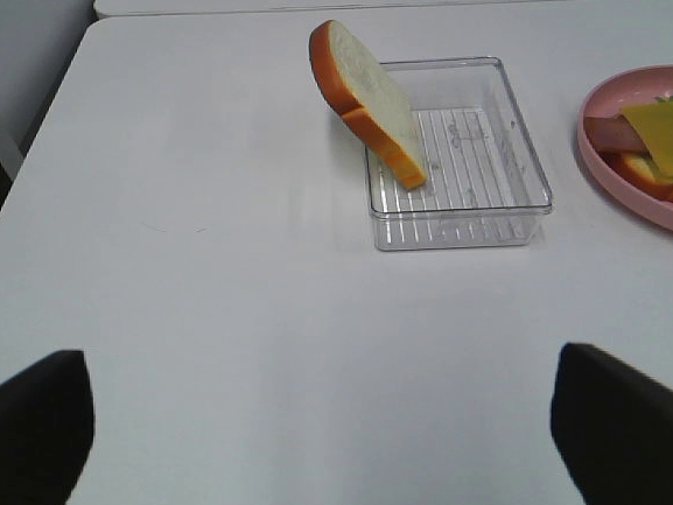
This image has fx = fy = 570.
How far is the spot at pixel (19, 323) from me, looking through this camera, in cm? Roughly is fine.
approx. 42 centimeters
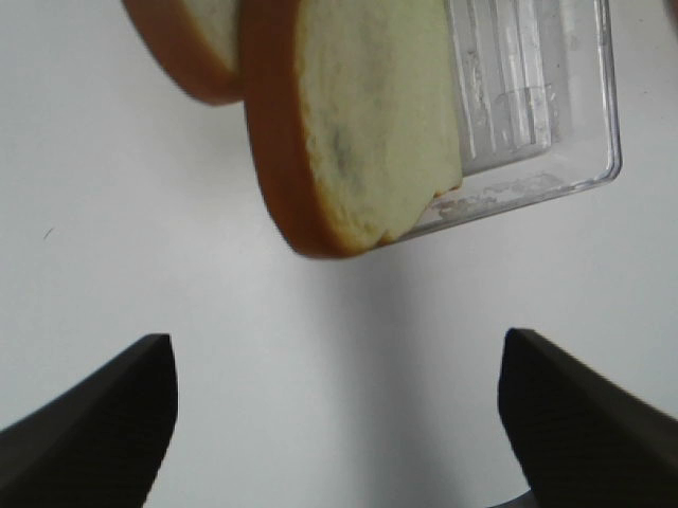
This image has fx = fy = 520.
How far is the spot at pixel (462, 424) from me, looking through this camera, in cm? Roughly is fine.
approx. 32 centimeters
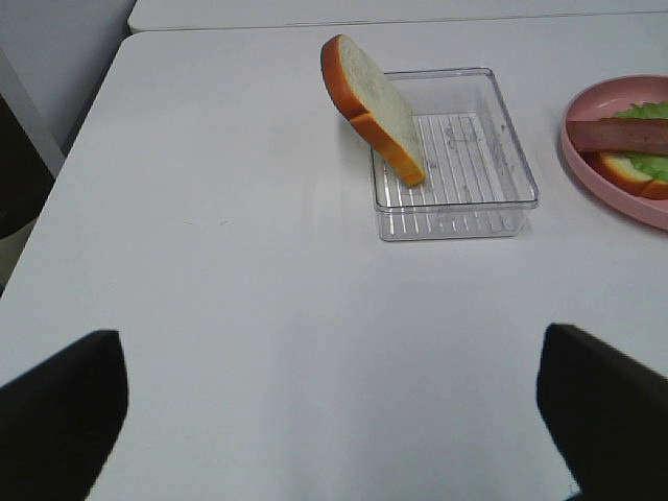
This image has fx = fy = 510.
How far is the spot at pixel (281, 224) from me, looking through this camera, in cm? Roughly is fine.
approx. 47 centimeters
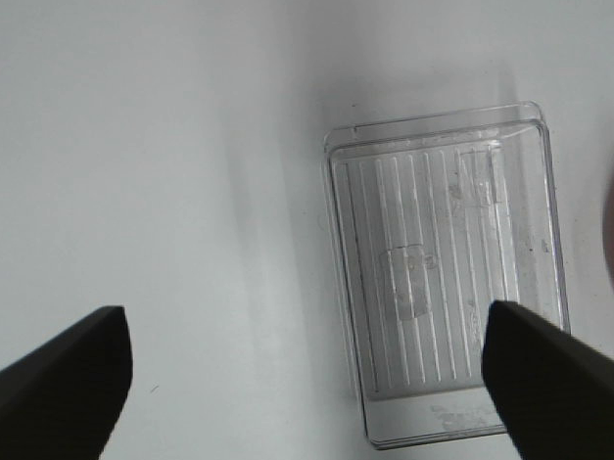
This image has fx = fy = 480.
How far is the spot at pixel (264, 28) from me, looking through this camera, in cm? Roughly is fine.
approx. 33 centimeters
